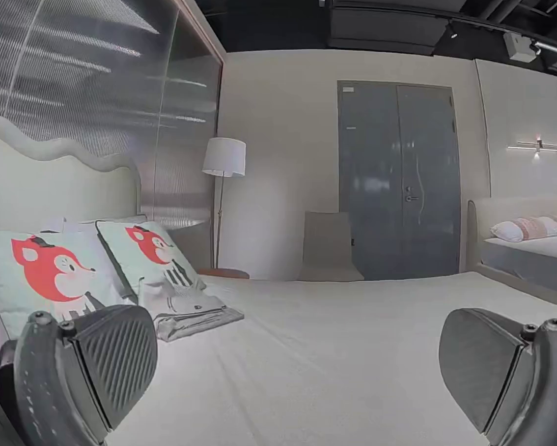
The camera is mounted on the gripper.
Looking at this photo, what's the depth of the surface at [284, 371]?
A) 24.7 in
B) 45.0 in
A)
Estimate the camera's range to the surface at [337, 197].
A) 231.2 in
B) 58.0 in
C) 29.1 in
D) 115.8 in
D)
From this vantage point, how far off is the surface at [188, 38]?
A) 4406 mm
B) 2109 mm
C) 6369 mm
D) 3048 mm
B)
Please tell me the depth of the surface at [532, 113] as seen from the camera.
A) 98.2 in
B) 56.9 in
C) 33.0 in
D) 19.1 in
A)
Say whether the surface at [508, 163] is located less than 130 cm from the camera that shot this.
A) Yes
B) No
B)
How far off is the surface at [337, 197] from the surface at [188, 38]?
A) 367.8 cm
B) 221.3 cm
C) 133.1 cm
B)
